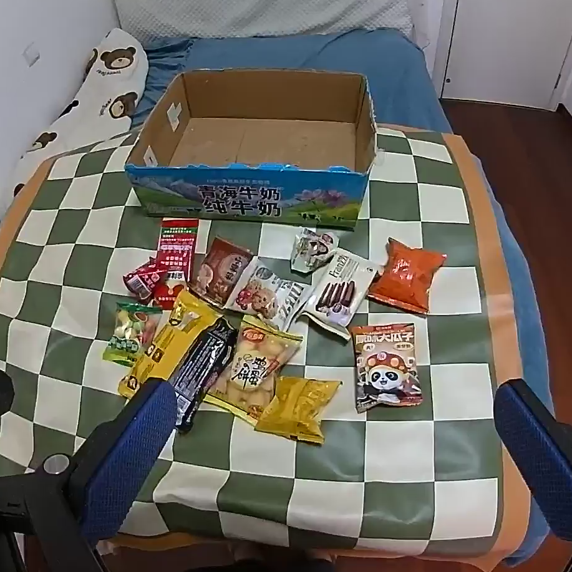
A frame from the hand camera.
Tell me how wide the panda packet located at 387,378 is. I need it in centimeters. About 7.4 cm, judging by the image.
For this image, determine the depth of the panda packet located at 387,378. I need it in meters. I'd say 0.447 m.
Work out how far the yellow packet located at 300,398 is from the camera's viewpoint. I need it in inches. The camera is 16.5 in from the yellow packet located at 300,398.
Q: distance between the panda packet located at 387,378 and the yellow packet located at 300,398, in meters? It's about 0.106 m.
